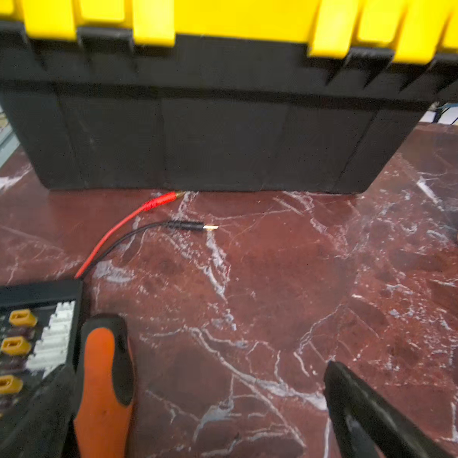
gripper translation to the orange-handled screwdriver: 4.6 centimeters left, then 3.7 centimeters down, then 1.5 centimeters forward.
